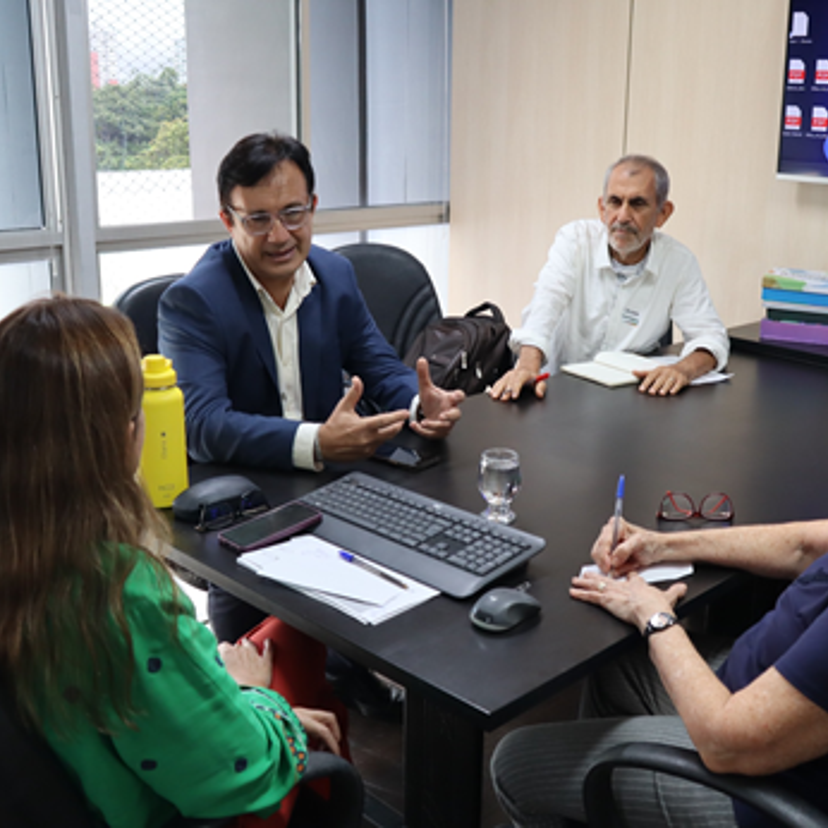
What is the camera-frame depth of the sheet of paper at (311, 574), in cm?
154.5
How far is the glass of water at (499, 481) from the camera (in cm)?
177.8
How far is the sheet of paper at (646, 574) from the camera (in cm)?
162.6
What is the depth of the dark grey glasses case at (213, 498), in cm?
172.1
